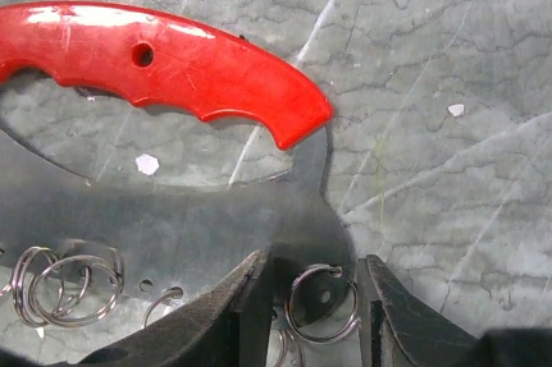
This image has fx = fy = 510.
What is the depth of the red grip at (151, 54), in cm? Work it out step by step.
True size ≈ 2.9 cm
Endpoints: (139, 107), (161, 13)
Size in the image = √((161 - 139)² + (107 - 13)²) = 97 px
Distance = focal length · true size / size in the image = 510 · 2.9 / 97 = 15.2 cm
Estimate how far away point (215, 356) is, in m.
0.079
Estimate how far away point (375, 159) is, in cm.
15.3
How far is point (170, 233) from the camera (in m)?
0.159
